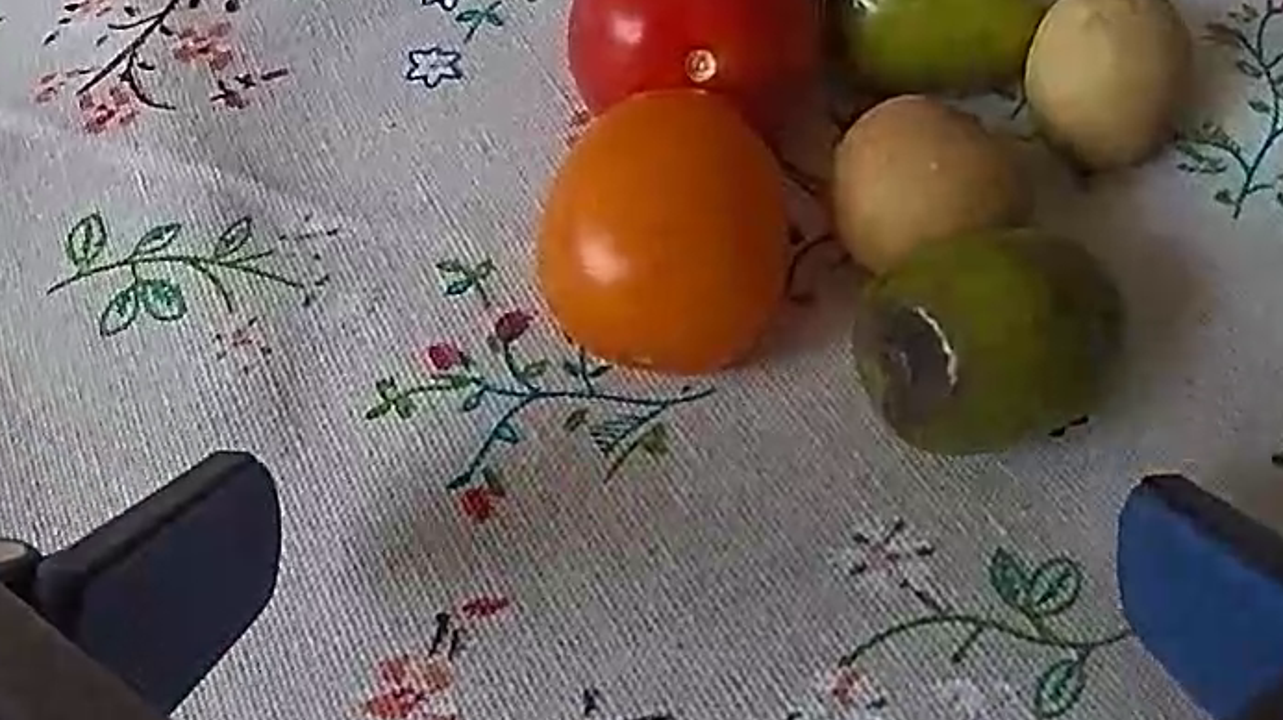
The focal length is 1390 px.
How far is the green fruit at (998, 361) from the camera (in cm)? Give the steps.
Actual size ≈ 2.5 cm
Edge pixels: (957, 237), (1024, 439)
Size in pixels = √((1024 - 957)² + (439 - 237)²) = 213 px
Depth = focal length × actual size / size in pixels = 1390 × 2.5 / 213 = 16.3 cm
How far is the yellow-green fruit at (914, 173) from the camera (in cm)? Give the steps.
Actual size ≈ 2.5 cm
Edge pixels: (831, 205), (1008, 139)
Size in pixels = √((1008 - 831)² + (205 - 139)²) = 189 px
Depth = focal length × actual size / size in pixels = 1390 × 2.5 / 189 = 18.4 cm
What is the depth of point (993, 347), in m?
0.153
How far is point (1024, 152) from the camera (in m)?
0.198
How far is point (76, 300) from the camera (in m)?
0.187
